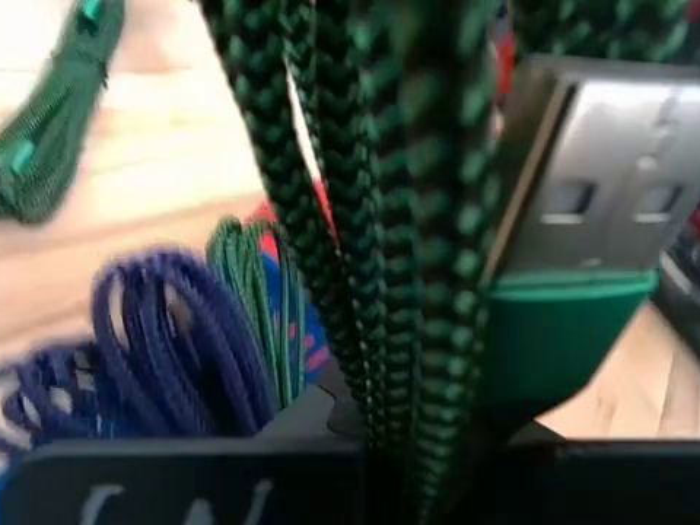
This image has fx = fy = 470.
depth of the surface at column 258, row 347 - 0.153 m
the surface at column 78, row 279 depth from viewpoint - 0.175 m
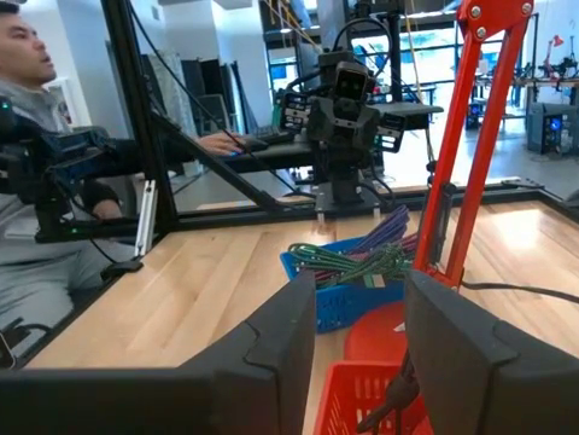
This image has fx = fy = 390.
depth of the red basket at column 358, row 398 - 0.285 m
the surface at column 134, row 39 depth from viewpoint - 0.723 m
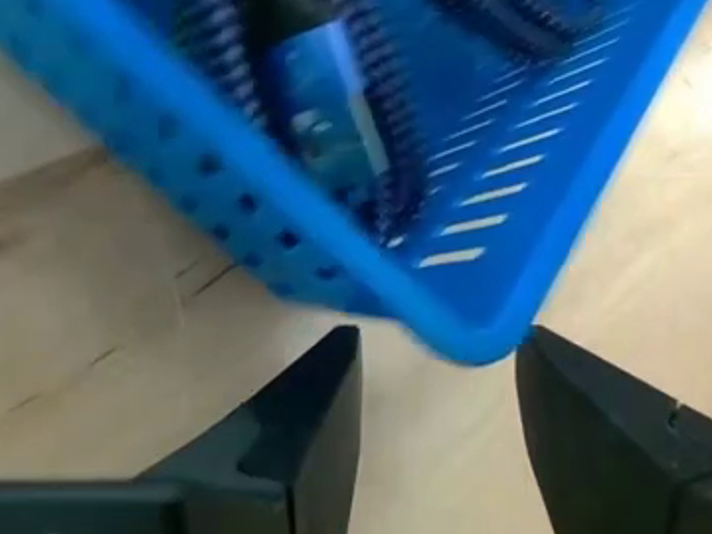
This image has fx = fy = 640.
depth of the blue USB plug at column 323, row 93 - 0.093 m
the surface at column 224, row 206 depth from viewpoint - 0.096 m
